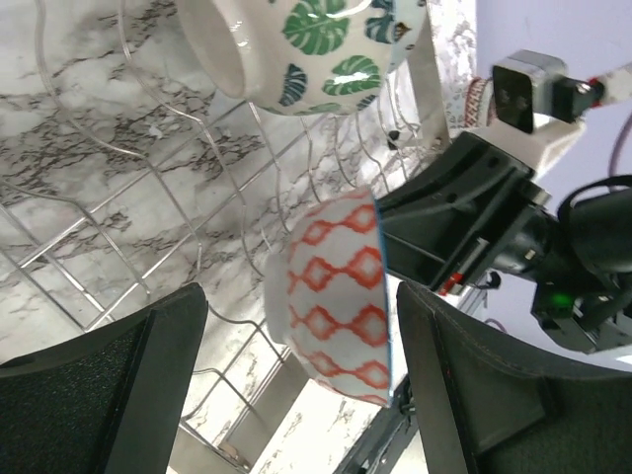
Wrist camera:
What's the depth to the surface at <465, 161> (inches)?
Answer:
10.0
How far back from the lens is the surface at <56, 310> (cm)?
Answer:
20.1
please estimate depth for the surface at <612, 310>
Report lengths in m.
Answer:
0.299
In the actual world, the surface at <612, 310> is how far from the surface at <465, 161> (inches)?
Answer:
6.9
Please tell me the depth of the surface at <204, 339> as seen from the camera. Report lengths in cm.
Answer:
28.0
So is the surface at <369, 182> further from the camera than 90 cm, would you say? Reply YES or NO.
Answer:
NO
